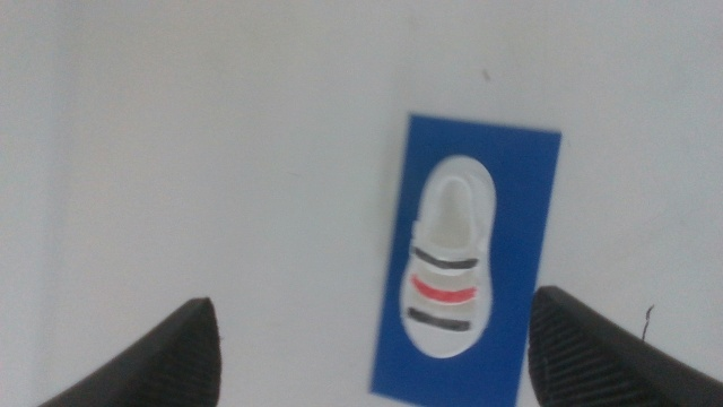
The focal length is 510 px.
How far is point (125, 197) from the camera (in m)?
0.429
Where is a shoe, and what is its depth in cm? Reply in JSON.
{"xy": [449, 260], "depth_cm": 31.6}
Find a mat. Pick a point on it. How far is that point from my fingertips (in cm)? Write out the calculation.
Where the fingertips would meet: at (383, 329), depth ≈ 11.9 cm
Mat: at (520, 215), depth ≈ 32.8 cm
Ahead = object depth - fingertip depth = 32.8 - 11.9 = 20.9 cm
Right of the fingertips ≈ 9.4 cm
Down from the fingertips ≈ -2.3 cm
Straight-line distance = √(ahead² + right² + down²) = √(20.9² + 9.4² + (-2.3)²) = 23.0 cm
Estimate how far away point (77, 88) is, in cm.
43.9
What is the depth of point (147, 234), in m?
0.422
